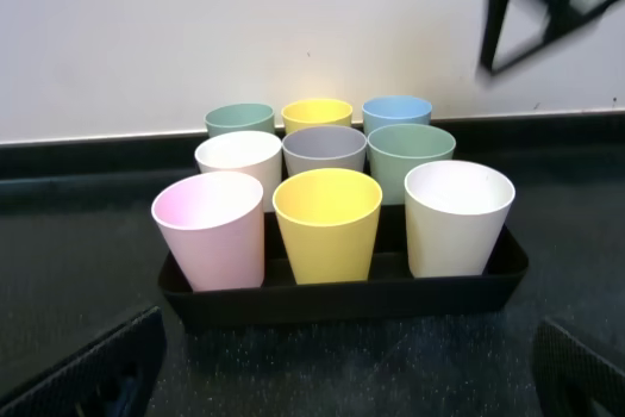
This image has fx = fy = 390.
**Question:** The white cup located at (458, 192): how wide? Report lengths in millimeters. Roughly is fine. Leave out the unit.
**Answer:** 67

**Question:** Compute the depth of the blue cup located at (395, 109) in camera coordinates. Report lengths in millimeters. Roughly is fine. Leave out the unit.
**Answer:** 445

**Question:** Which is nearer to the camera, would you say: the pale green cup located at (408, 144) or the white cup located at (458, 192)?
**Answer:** white cup

